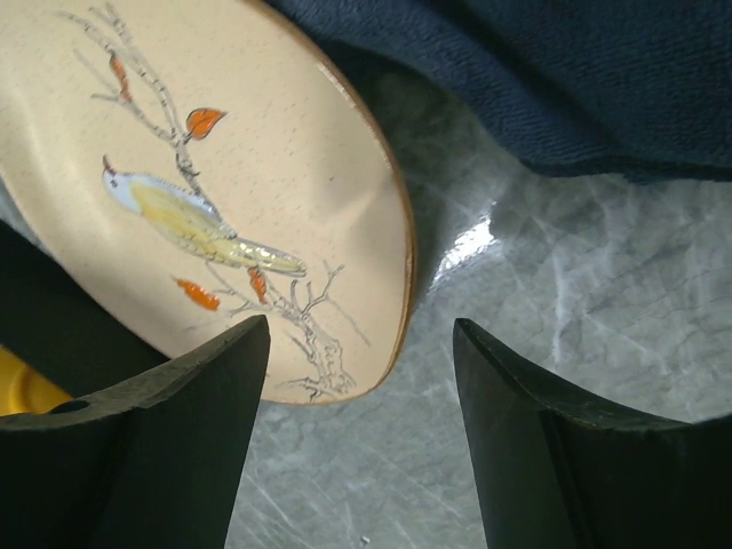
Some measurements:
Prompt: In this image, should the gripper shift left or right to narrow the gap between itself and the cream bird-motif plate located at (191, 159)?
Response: Left

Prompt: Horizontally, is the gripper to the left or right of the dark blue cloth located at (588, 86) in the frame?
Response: Left

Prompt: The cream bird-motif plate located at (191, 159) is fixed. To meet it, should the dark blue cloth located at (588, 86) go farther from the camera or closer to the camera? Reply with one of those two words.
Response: Farther

